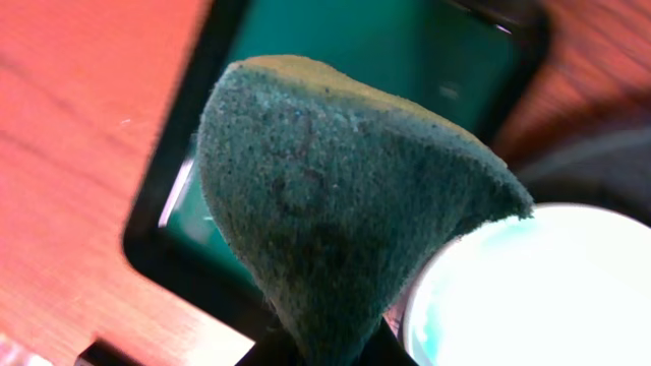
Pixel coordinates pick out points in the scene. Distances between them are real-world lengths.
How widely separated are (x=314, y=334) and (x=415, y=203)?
31 mm

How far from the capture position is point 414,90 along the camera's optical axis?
0.221 metres

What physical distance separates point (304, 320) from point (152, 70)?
0.831 ft

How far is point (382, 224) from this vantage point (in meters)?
0.062

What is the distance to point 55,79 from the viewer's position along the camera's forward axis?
0.865 feet

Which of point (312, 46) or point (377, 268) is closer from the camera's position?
point (377, 268)

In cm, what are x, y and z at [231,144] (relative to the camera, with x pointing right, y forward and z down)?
(-1.9, 6.6, -0.8)

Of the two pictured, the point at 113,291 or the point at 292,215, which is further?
the point at 113,291

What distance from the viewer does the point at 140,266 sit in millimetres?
241

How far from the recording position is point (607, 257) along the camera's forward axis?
0.220m

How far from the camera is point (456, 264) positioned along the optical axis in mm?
237

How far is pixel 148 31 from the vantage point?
0.800 ft

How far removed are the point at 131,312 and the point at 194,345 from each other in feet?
0.217

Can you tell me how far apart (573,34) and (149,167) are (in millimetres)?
284

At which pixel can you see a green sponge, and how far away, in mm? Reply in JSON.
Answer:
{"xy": [336, 193], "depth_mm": 61}

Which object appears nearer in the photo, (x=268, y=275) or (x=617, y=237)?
(x=268, y=275)

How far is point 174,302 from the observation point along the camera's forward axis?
29.2 cm

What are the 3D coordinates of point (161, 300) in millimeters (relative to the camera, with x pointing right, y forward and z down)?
(-149, 293, 105)
